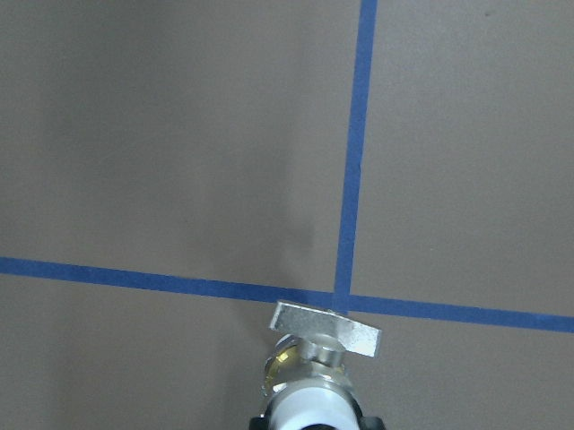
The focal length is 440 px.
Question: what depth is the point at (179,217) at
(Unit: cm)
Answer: 27 cm.

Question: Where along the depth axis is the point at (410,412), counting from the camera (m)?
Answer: 0.27 m.

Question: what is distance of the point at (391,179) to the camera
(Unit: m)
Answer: 0.27 m.

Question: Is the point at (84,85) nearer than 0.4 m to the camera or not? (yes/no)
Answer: Yes.

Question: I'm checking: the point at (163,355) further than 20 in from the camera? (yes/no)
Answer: No.

